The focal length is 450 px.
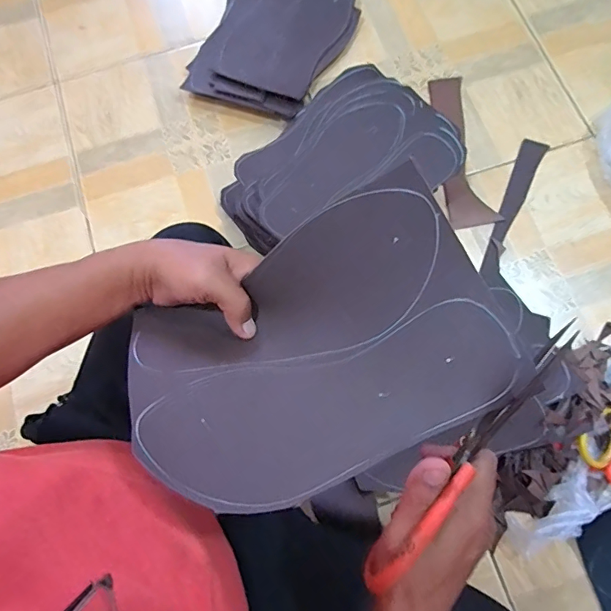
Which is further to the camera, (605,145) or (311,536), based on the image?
(605,145)

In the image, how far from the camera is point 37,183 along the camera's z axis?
2.365ft

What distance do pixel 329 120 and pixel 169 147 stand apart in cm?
27.8

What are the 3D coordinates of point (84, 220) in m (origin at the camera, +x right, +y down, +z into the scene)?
(-0.352, -0.136, 0.717)

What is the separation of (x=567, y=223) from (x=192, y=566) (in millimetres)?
678

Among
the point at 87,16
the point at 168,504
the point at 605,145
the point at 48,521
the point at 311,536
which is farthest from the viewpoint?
the point at 87,16

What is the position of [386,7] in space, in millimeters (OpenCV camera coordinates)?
(142, -523, 786)

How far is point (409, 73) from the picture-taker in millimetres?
760

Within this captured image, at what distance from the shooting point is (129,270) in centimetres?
36.2

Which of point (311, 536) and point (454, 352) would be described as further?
point (311, 536)

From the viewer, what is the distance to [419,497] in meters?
0.281

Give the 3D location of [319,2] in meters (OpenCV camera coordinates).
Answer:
(0.023, -0.519, 0.766)

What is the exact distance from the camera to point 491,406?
11.49 inches

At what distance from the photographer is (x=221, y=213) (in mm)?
700

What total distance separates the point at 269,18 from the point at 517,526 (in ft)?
2.809

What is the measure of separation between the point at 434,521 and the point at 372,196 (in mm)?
214

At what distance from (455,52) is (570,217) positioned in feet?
1.128

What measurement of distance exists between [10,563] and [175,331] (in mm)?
187

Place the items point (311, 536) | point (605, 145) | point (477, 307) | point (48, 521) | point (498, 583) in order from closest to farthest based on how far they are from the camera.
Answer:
point (48, 521), point (477, 307), point (311, 536), point (498, 583), point (605, 145)

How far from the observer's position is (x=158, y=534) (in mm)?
317

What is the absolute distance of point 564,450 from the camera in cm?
57.3

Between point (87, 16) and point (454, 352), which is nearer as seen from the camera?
point (454, 352)

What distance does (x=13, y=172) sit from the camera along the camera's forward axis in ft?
2.377
